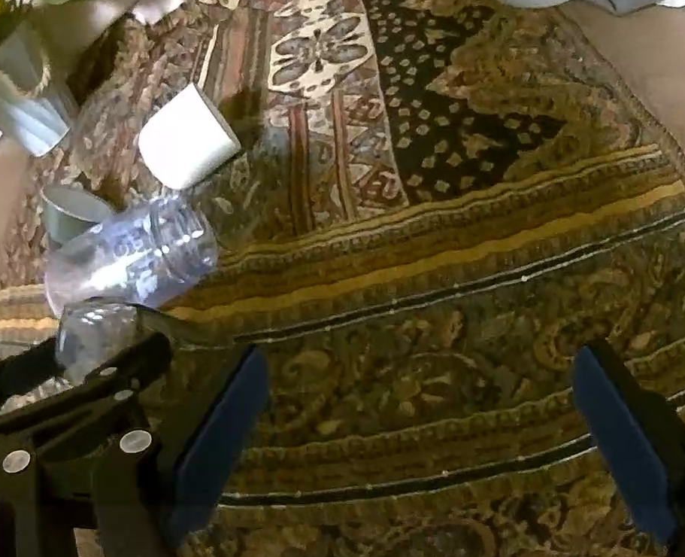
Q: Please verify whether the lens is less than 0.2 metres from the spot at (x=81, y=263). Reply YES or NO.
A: NO.
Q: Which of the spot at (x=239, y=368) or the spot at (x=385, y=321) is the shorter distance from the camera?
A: The spot at (x=239, y=368).
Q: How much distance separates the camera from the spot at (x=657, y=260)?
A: 0.214 metres.
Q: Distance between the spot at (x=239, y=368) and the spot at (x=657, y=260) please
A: 0.227 metres.
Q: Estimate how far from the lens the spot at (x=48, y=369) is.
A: 0.205 metres.
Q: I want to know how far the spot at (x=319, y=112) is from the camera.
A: 0.357 metres.
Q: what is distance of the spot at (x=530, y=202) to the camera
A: 0.259 metres.
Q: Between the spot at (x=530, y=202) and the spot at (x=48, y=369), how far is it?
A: 0.290 metres.
